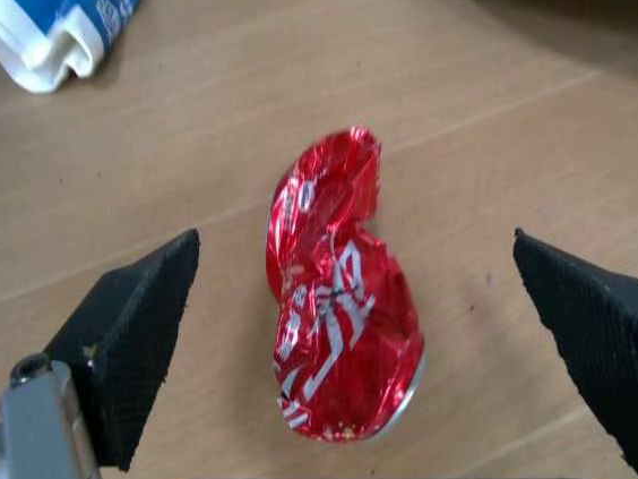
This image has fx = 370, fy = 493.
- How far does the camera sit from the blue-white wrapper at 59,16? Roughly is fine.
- 266 mm.
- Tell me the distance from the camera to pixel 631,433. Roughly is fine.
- 80 mm.
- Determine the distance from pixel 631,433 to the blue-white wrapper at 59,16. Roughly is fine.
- 359 mm.
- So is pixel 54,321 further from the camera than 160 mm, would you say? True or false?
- True.
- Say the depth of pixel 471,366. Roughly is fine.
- 178 mm.
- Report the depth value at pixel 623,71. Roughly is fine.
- 251 mm.
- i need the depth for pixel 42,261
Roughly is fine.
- 222 mm.
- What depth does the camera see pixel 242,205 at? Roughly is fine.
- 228 mm.
